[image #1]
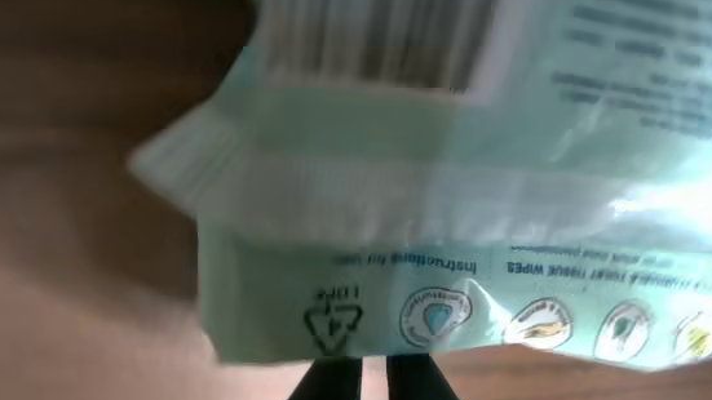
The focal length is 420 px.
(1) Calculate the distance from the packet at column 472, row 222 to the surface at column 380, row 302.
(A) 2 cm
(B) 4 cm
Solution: (A) 2 cm
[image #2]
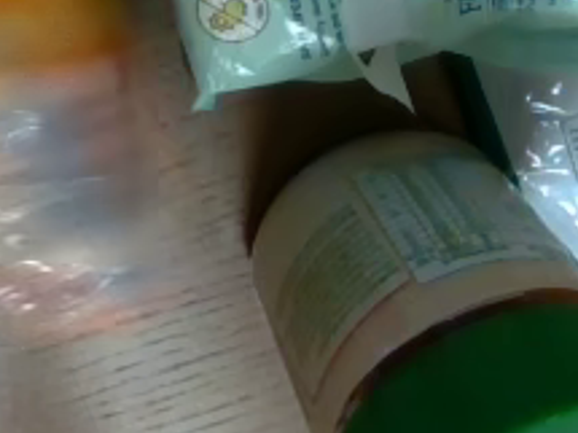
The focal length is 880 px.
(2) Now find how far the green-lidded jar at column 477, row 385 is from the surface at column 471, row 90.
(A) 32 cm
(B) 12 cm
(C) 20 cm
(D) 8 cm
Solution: (D) 8 cm
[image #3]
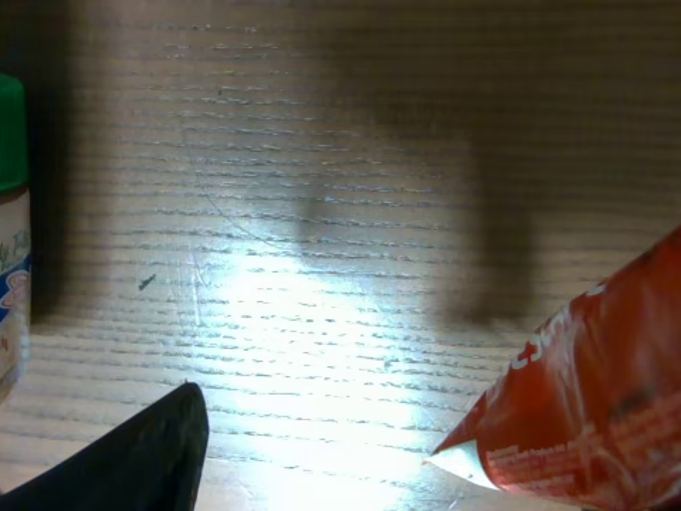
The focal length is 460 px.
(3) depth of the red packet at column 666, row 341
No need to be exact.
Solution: 6 cm.
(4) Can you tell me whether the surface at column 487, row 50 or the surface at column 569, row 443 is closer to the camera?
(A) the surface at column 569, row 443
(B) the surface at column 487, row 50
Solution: (A) the surface at column 569, row 443
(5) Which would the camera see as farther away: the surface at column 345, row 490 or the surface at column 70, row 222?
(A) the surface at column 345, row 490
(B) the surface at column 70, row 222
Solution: (A) the surface at column 345, row 490
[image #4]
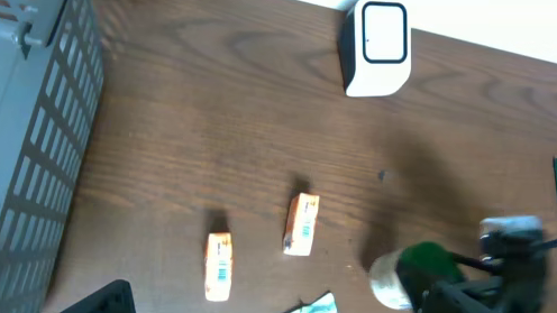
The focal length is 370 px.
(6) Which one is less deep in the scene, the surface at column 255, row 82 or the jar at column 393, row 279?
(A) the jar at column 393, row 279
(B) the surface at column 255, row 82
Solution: (A) the jar at column 393, row 279
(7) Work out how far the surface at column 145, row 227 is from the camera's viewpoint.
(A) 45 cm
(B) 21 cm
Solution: (A) 45 cm
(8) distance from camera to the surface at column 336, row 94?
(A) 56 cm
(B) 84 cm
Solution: (A) 56 cm
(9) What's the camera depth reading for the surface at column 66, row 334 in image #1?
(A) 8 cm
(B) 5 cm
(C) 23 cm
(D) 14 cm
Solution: (A) 8 cm
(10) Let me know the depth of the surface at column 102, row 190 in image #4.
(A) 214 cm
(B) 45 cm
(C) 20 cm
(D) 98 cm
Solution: (B) 45 cm
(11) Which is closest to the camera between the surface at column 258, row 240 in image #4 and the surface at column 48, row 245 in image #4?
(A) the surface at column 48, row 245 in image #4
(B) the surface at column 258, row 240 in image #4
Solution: (A) the surface at column 48, row 245 in image #4
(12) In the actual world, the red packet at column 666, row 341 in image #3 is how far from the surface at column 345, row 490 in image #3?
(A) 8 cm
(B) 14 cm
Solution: (B) 14 cm
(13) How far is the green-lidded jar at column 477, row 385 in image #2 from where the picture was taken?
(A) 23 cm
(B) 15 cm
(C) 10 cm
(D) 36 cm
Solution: (B) 15 cm
